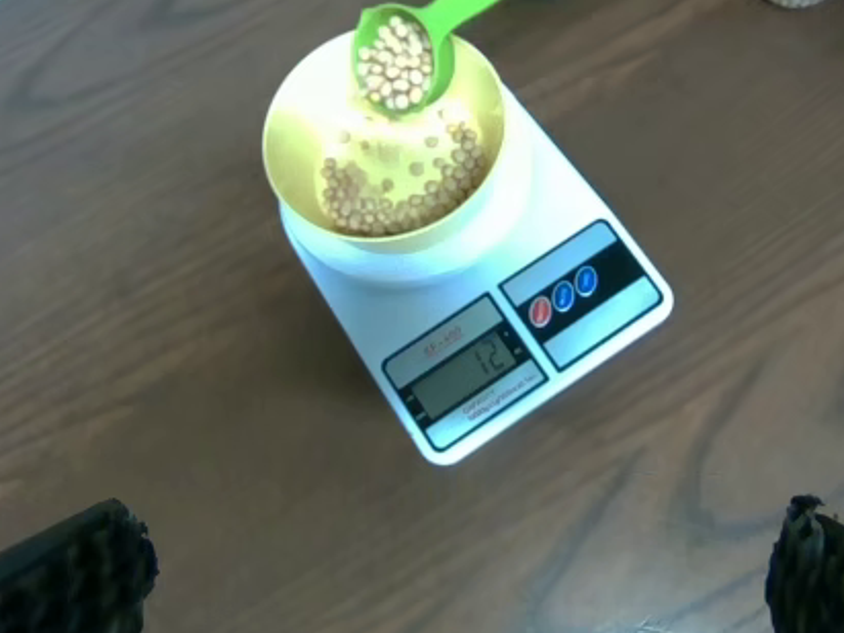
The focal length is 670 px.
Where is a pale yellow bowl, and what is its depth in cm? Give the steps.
Position in the image: (318, 109)
Opposite edges: (262, 137), (500, 150)
Span in pixels = sqrt((500 - 262)**2 + (150 - 137)**2) = 238 px
Real span ~ 11.7 cm
Depth = focal length * real span / span in pixels = 670 * 11.7 / 238 = 32.9 cm
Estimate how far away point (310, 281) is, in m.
0.39
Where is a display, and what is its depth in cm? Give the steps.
Position in the image: (482, 363)
Opposite edges: (420, 404), (505, 346)
Span in pixels = sqrt((505 - 420)**2 + (404 - 346)**2) = 103 px
Real span ~ 5.2 cm
Depth = focal length * real span / span in pixels = 670 * 5.2 / 103 = 33.8 cm
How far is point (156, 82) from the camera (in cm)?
44.8
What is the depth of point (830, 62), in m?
0.39
